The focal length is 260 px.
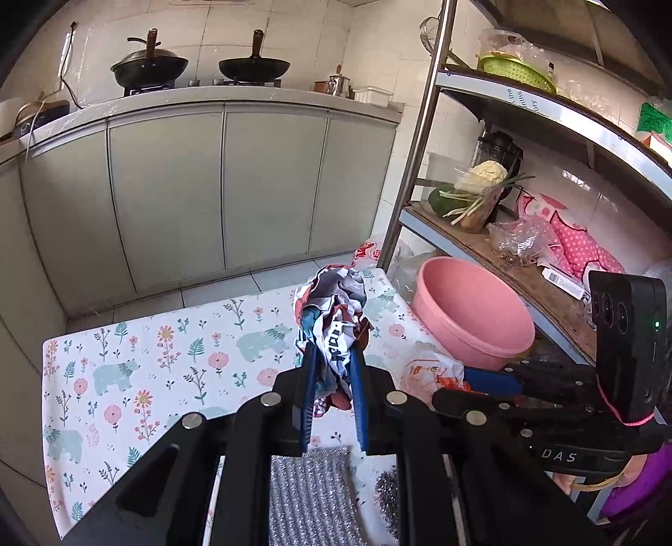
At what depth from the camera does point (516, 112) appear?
55.7cm

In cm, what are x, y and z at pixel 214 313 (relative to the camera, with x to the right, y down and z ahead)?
(-14.1, 3.3, 28.1)

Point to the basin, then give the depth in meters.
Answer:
(470, 311), 0.475 meters

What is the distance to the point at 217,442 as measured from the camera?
0.065 metres

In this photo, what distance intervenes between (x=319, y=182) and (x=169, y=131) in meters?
0.626

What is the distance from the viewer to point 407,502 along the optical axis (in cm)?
4.2

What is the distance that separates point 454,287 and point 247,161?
2.495ft

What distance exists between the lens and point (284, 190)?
0.943 m

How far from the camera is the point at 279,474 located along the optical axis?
167mm

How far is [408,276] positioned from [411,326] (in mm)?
381

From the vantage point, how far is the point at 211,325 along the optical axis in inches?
10.71

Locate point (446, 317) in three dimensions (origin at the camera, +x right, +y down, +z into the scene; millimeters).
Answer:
(141, 40, 304)

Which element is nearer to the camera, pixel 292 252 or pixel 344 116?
pixel 344 116

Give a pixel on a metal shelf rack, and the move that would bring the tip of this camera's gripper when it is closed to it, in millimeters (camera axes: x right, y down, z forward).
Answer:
(505, 269), offset (365, -71, 333)

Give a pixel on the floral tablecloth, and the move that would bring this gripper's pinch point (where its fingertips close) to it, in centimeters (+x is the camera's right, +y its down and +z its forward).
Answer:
(167, 357), offset (-17.9, 4.2, 9.8)

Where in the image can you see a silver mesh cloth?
(311, 495)

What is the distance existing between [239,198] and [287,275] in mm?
425

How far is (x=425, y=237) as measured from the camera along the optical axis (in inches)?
24.22

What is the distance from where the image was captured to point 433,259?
416 millimetres
